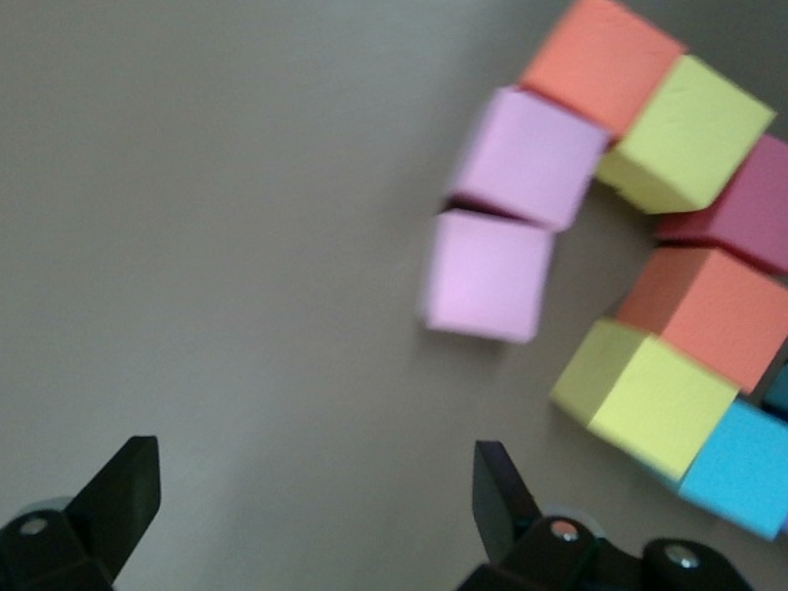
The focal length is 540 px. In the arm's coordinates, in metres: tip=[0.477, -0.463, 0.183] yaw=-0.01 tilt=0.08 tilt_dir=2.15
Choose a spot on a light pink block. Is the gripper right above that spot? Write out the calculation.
Light pink block: at (489, 266)
Where the gripper would land: (350, 353)
Gap right in the image ≈ 0.080 m
Gap up in the image ≈ 0.058 m
Image right, in the arm's axes = (cos(yaw), sin(yaw)) = (cos(-0.01), sin(-0.01)) = (1.000, -0.010)
Image up, in the arm's axes = (-sin(yaw), cos(yaw)) = (0.010, 1.000)
Move = gap right * image right + gap up * image up = 0.080 * (1.000, -0.010) + 0.058 * (0.010, 1.000) = (0.081, 0.057) m
New position = tip + move = (0.477, -0.463) + (0.081, 0.057) = (0.558, -0.406) m
Distance to move = sqrt(0.081^2 + 0.057^2) = 0.099 m
Lined up (within 0.02 m)? 0.099 >= 0.02, so no
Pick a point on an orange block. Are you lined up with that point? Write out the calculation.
Orange block: at (707, 302)
Where the gripper would land: (350, 353)
Gap right in the image ≈ 0.197 m
Gap up in the image ≈ 0.036 m
Image right, in the arm's axes = (cos(yaw), sin(yaw)) = (cos(-0.01), sin(-0.01)) = (1.000, -0.010)
Image up, in the arm's axes = (-sin(yaw), cos(yaw)) = (0.010, 1.000)
Move = gap right * image right + gap up * image up = 0.197 * (1.000, -0.010) + 0.036 * (0.010, 1.000) = (0.197, 0.034) m
New position = tip + move = (0.477, -0.463) + (0.197, 0.034) = (0.674, -0.429) m
Distance to move = sqrt(0.197^2 + 0.034^2) = 0.200 m
Lined up (within 0.02 m)? 0.200 >= 0.02, so no
